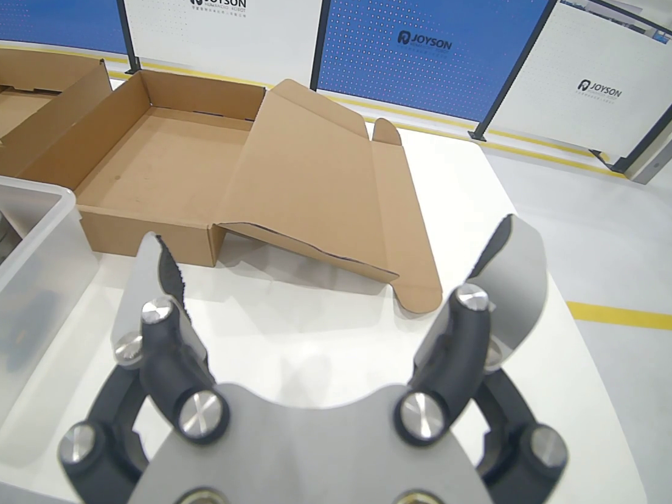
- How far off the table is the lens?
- 28.0 centimeters
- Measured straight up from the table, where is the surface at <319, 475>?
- 21.1 centimeters
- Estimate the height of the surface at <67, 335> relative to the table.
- 0.0 centimeters
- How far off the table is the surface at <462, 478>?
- 21.6 centimeters
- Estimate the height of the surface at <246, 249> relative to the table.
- 0.0 centimeters
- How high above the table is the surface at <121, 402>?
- 18.8 centimeters
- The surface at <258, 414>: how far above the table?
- 20.9 centimeters
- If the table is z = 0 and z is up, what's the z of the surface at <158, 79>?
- 5.3 centimeters
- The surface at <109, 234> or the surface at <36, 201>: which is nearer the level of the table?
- The surface at <109, 234>
